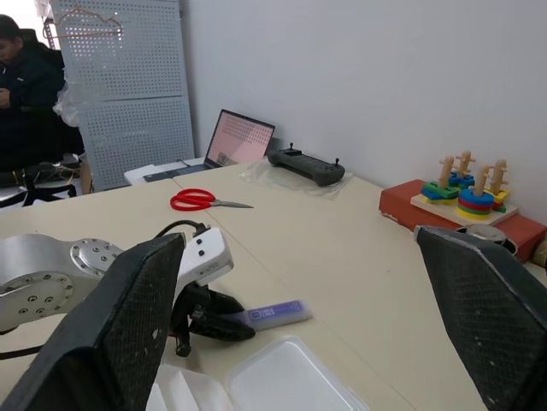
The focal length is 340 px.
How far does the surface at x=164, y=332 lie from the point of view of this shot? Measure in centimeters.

8.5 centimeters

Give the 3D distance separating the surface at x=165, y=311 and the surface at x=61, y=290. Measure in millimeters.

241 millimeters

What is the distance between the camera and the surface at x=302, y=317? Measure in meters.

0.412 meters

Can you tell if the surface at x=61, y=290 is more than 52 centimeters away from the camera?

nope

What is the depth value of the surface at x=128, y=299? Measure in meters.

0.066 meters

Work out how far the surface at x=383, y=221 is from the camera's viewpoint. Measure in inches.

26.1 inches

